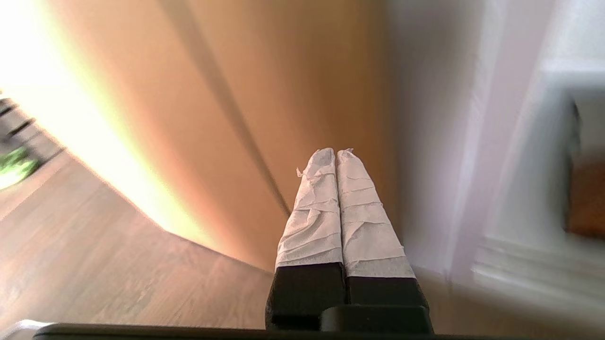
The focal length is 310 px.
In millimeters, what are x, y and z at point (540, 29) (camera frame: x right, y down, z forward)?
(197, -119, 255)

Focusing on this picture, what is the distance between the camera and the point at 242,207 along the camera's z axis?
55.7 cm

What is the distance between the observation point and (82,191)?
1.323m

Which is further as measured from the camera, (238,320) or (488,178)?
(238,320)

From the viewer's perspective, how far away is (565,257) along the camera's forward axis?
653 millimetres

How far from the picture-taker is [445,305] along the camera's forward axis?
27.24 inches

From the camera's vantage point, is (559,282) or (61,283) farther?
(61,283)

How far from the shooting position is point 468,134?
347mm

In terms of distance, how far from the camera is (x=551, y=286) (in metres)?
0.627

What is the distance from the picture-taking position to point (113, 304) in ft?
2.906

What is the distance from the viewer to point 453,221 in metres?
0.480

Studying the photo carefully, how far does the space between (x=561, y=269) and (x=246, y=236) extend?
0.667 meters

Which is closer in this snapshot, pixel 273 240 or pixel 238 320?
pixel 273 240

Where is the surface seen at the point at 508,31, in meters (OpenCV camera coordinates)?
(0.174, -0.120, 0.261)

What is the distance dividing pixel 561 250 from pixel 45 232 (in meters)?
1.640

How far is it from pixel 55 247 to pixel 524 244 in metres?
1.457

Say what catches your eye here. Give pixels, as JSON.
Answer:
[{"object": "light wood door", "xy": [264, 71]}]

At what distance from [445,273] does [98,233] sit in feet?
3.752
